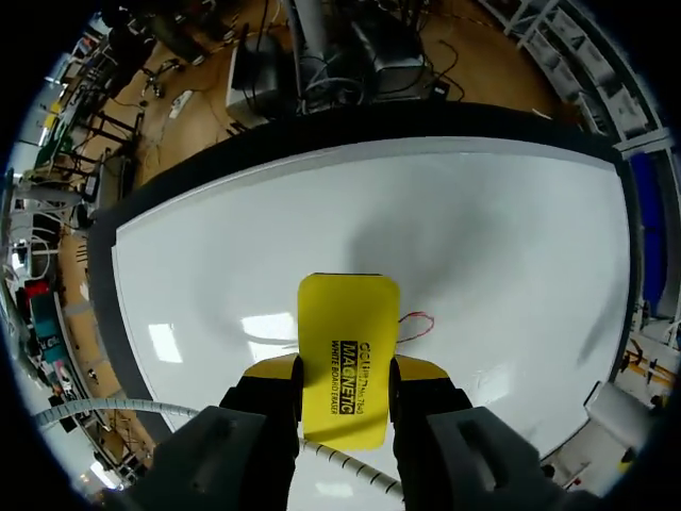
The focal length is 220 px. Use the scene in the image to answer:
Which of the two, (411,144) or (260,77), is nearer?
(411,144)

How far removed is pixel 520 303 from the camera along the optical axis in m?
0.172

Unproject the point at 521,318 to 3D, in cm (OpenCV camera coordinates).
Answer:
(18.0, 6.0, 17.3)

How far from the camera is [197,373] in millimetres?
193

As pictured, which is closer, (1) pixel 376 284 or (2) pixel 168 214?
(1) pixel 376 284

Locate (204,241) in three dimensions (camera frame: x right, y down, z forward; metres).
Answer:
(-0.136, -0.019, 0.184)

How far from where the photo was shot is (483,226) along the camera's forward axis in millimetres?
171

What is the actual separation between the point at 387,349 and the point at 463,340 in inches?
4.71

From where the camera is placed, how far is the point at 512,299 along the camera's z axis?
0.566 ft

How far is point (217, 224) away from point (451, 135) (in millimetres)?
234

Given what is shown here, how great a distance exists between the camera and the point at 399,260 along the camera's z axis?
17.6 centimetres

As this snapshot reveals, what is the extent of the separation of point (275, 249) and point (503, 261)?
8.11 inches

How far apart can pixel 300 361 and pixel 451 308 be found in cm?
13.7

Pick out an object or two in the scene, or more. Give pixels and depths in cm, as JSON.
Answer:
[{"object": "yellow eraser", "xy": [350, 341], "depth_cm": 10.1}]

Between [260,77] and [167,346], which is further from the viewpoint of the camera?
[260,77]

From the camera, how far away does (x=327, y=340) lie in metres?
0.101

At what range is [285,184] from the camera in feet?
0.583

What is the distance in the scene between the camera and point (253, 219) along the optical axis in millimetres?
181
